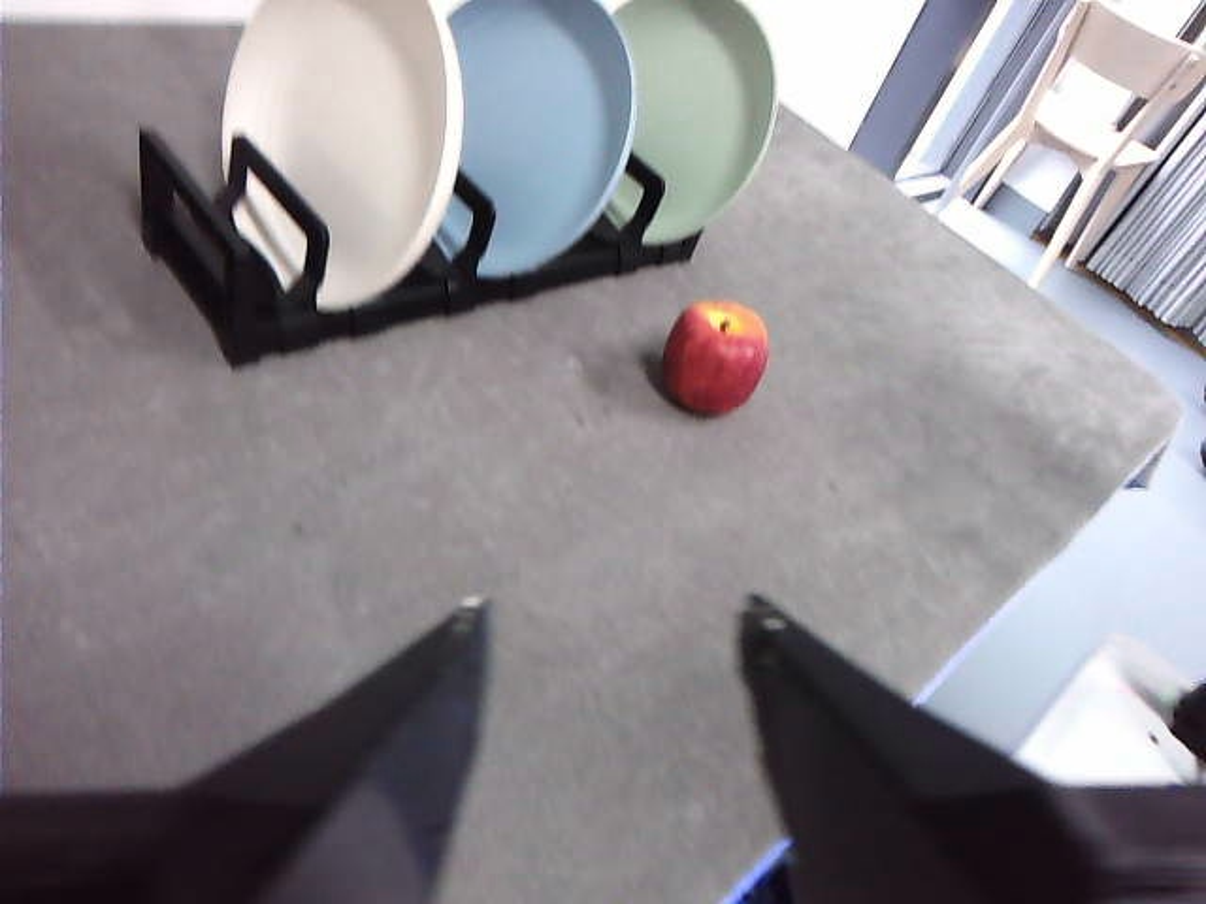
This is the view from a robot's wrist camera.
Not the length, the width: how wide is the apple in mm? Number only.
Answer: 70
From this vantage point, how far off is the rack in mm? Number only.
Answer: 492
Say the depth of the blue plate. In mm, please. Number only.
Answer: 591
Quick one: depth of the apple in mm? Number only.
Answer: 566
